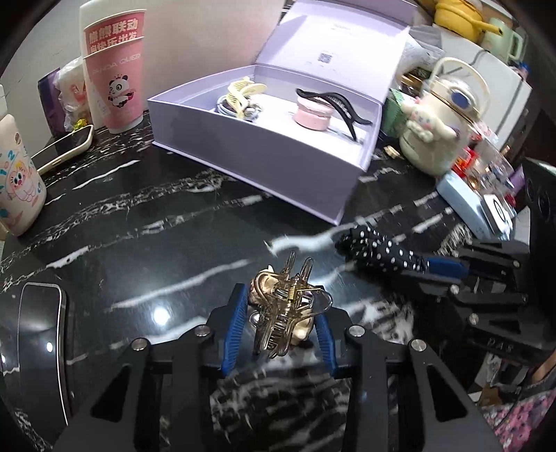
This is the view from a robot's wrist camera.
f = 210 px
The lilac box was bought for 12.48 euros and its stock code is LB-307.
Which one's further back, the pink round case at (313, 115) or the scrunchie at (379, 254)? The farther one is the pink round case.
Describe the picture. Blue gripper fingers hold a shiny metal item above a dark marbled table, with various household things around it and a second gripper on the right.
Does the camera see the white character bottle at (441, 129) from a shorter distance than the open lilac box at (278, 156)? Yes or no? No
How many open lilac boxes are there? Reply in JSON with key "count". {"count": 1}
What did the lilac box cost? 12.48 euros
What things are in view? Box, hair accessories, cups, phones, kettle, grippers
